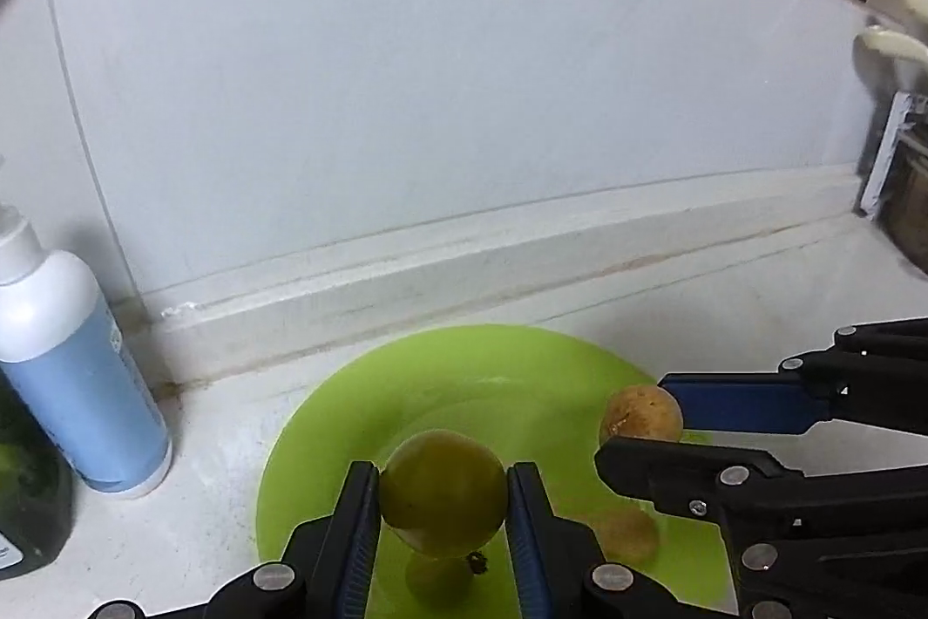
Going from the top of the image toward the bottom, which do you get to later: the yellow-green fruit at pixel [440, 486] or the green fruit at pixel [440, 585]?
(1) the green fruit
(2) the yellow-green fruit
1
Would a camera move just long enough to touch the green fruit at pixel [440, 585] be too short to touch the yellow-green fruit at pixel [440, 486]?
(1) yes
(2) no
2
